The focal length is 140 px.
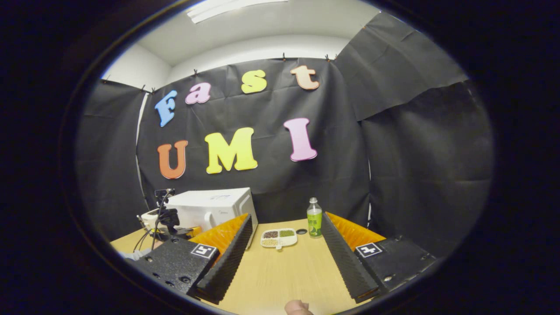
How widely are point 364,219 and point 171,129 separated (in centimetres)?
176.4

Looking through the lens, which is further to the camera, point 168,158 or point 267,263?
point 168,158

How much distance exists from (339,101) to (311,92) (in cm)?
23.0

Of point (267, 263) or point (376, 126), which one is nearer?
point (267, 263)

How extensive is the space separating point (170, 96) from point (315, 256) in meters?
1.72

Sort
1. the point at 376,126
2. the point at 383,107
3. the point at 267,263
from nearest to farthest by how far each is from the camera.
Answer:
the point at 267,263 → the point at 383,107 → the point at 376,126

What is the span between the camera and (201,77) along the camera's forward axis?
37.07 inches

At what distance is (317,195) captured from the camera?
0.90m

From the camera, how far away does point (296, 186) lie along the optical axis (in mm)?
904

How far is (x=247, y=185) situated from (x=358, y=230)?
0.86 metres

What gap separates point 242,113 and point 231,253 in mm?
1036

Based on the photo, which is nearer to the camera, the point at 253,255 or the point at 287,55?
the point at 253,255

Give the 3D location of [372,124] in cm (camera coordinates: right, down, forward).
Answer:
(59.6, -27.2, 75.8)

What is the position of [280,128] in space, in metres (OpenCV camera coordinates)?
(-0.005, -0.251, 0.947)

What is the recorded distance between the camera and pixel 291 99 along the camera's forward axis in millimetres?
958

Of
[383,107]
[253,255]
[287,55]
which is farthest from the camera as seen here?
[287,55]

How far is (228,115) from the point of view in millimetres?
954

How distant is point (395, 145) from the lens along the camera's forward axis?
1.976 feet

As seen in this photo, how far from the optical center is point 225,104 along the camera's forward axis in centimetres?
95.7

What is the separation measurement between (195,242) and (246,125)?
96.6cm

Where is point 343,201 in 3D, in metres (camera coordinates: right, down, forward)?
(0.433, 0.317, 0.888)

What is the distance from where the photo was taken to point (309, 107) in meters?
0.94

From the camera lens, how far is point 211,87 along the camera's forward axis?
0.94m
